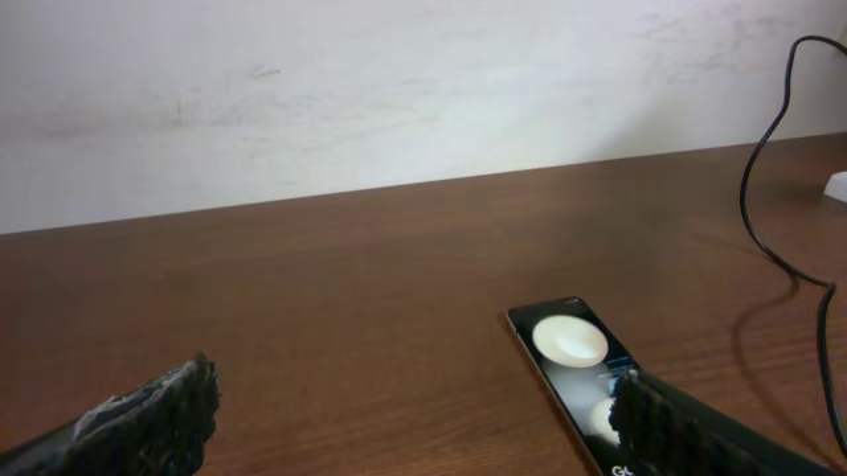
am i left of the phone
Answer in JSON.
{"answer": true}
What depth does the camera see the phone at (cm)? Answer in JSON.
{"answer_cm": 32}
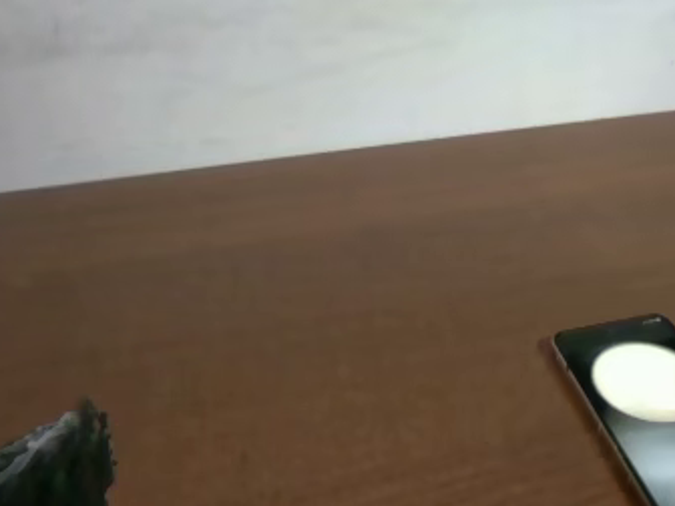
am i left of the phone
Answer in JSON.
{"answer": true}
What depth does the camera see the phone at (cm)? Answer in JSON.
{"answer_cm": 32}
